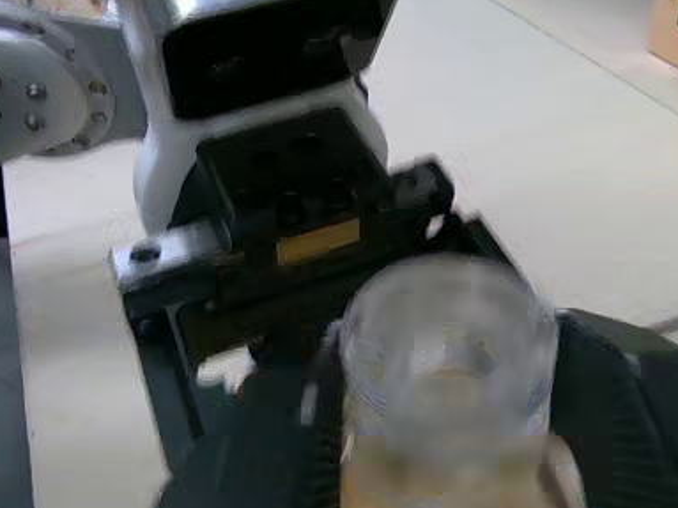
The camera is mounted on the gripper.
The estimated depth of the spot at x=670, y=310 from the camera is 29.6 cm.
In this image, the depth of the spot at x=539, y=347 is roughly 8.4 cm.
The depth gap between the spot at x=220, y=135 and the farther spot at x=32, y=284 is 20.5 cm.
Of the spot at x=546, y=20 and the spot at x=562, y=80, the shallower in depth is the spot at x=562, y=80.
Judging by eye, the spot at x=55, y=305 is 33.3 cm from the camera.
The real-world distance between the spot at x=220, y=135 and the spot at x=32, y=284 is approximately 24.3 cm.
